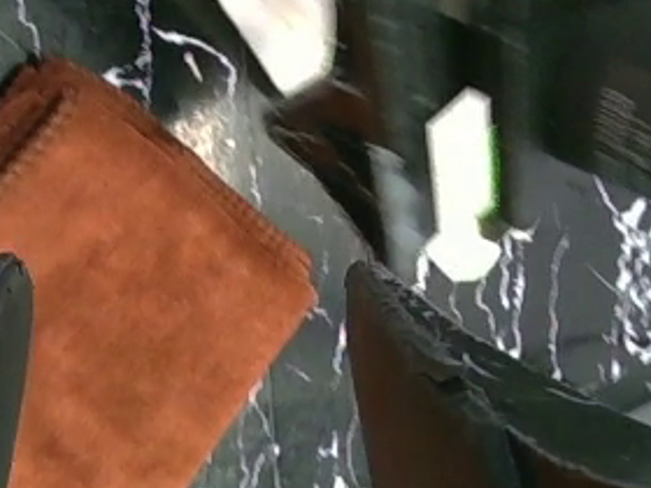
(1) For this image, determine the depth of the spot at (280, 59). Roughly is fine. Tell me briefly.
Solution: Roughly 14 inches.
(2) Taking depth into account, what's the distance between the spot at (642, 54) and the spot at (280, 221)? Roughly is fine. Tell me briefly.
Solution: About 7 inches apart.
(3) how far between the spot at (415, 424) and the spot at (198, 212)
Roughly is fine. Tell me briefly.
Solution: Around 8 inches.
(4) Tell me how far it is between the spot at (61, 133) and the spot at (280, 59). Roughly is fine. Tell me briefly.
Solution: Looks like 4 inches.
(5) I wonder if the spot at (198, 212) is further away from the camera than the spot at (642, 54). Answer yes or no.
Solution: Yes
(6) Can you tell how far the spot at (415, 424) is from the camera? Roughly is fine. Tell me briefly.
Solution: Roughly 4 inches from the viewpoint.
(7) What is the depth value of the spot at (280, 221)? Roughly is fine. Tell me briefly.
Solution: 14 inches from the camera.
